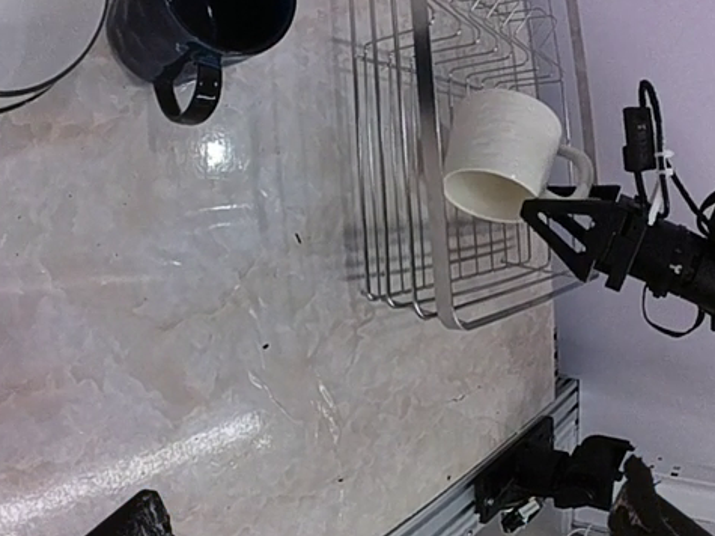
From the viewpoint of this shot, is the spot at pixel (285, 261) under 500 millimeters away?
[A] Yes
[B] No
[A]
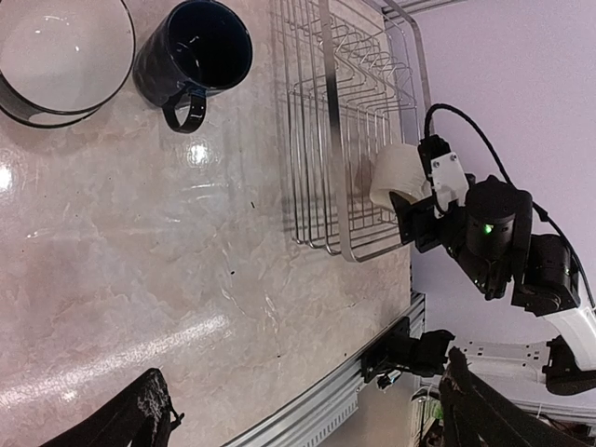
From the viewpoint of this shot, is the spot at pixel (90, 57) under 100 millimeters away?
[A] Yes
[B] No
[B]
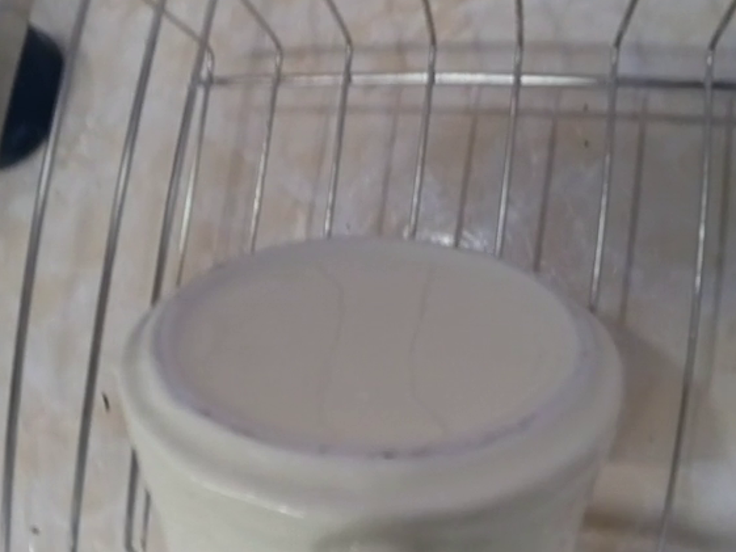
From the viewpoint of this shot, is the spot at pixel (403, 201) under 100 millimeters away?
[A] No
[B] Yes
[A]
